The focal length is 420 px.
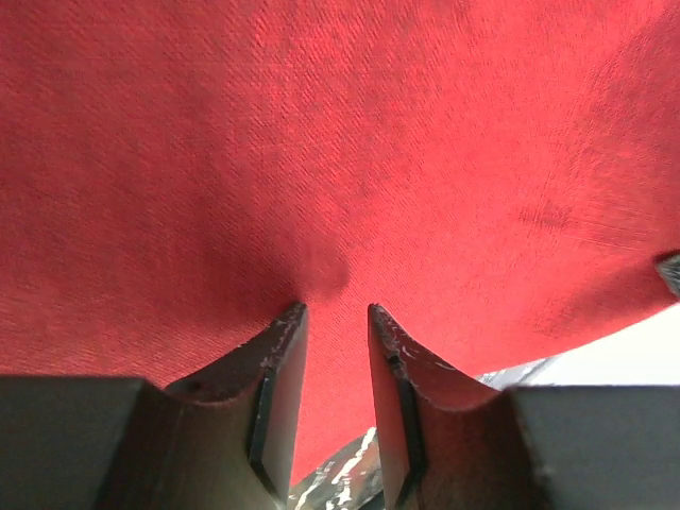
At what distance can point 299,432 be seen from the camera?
200 mm

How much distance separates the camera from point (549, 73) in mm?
156

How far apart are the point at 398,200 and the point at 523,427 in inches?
4.88

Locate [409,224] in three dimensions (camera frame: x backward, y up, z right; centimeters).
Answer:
(-16.2, 1.3, 2.7)

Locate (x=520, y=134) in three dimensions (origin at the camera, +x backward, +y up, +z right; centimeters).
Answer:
(-16.6, 5.0, 7.2)

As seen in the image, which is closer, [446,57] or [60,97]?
[60,97]

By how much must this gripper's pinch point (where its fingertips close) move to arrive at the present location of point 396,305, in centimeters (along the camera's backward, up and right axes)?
(-3.7, -0.2, 2.7)

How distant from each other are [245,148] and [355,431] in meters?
0.188

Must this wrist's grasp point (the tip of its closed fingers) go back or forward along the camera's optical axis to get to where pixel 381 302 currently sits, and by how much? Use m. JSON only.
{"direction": "forward", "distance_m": 0.030}

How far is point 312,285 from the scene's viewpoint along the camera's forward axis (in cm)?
14.8

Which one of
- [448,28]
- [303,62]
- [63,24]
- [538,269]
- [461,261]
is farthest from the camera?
[538,269]

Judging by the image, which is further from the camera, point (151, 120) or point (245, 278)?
point (245, 278)

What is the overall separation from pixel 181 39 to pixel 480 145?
0.373 ft

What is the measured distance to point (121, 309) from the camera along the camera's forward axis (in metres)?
0.106

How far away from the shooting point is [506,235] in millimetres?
197

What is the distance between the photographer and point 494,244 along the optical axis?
0.198 m

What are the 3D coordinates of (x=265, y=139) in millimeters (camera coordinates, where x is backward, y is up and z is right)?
(-108, 31, -20)

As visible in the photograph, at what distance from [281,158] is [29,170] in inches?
2.23

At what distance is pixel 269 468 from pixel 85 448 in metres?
0.050

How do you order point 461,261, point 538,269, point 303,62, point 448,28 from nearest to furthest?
point 303,62 < point 448,28 < point 461,261 < point 538,269

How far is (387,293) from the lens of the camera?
0.178 meters

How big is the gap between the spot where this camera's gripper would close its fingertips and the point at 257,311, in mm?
28

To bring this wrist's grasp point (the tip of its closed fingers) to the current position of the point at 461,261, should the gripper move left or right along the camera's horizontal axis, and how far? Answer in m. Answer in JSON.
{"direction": "right", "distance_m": 0.058}

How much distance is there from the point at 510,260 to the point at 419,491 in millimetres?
167

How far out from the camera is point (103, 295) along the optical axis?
0.101m

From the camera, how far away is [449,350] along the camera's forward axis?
0.235m

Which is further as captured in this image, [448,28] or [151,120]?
[448,28]
